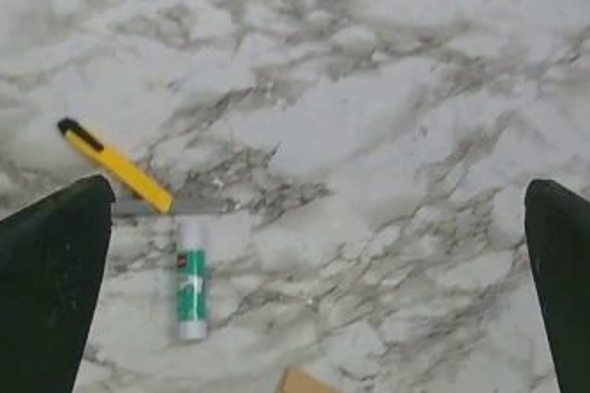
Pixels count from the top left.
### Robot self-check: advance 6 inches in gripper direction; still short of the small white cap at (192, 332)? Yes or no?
no

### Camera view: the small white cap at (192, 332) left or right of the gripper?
left

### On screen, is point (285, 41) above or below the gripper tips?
above

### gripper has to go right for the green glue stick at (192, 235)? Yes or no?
no

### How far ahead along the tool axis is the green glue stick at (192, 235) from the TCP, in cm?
16.3

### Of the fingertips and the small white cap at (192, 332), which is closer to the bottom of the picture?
the small white cap at (192, 332)

